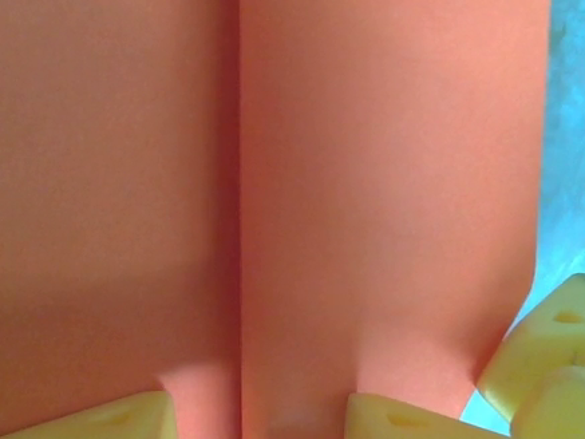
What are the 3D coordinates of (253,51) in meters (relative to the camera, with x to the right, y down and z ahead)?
(-0.006, -0.027, 0.085)

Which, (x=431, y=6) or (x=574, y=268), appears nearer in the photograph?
(x=431, y=6)

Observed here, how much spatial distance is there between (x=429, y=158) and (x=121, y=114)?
0.061 meters

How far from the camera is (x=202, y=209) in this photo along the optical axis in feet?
0.285

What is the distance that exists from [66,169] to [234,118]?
0.030 m

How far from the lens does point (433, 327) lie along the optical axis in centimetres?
11.6

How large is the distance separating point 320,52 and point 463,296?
2.58 inches

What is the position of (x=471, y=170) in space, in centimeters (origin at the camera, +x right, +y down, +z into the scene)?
(3.9, -1.1, 11.7)

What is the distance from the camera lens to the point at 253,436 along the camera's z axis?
104 mm

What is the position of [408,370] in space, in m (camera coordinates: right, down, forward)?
(0.025, 0.032, 0.114)

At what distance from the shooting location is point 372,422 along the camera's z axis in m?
0.078

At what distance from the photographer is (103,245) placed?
76 millimetres

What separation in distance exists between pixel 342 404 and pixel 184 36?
0.075m

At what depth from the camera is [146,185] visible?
7.9cm

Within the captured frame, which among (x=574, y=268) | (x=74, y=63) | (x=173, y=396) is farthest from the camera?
(x=574, y=268)

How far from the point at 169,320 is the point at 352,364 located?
39 mm

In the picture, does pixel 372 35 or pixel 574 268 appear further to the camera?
pixel 574 268

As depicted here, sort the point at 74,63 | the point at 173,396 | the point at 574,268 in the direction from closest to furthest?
the point at 74,63 → the point at 173,396 → the point at 574,268

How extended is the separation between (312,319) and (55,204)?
0.168ft

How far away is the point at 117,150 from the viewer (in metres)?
0.074

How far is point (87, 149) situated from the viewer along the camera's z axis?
7.1cm

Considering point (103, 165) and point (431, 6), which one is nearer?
point (103, 165)

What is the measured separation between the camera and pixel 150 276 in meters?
0.082
